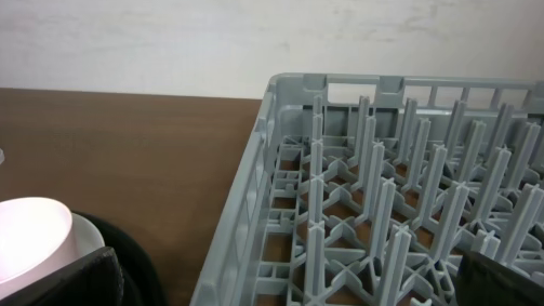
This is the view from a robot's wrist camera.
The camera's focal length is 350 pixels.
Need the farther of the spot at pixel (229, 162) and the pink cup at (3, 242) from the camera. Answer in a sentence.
In terms of distance to the camera, between the spot at pixel (229, 162) and the pink cup at (3, 242) the larger belongs to the spot at pixel (229, 162).
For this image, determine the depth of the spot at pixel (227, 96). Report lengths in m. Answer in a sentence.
From where the picture was taken, the spot at pixel (227, 96) is about 0.649m away.
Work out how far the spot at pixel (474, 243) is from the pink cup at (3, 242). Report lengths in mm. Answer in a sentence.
distance from the spot at pixel (474, 243) to the pink cup at (3, 242) is roughly 353mm
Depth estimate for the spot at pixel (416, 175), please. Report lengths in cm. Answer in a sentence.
The estimated depth of the spot at pixel (416, 175) from the camera is 38.2cm.
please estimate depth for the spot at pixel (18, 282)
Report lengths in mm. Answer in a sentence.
Relative to the camera, the spot at pixel (18, 282) sits at a depth of 195mm.
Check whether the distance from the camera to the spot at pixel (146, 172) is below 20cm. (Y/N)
N
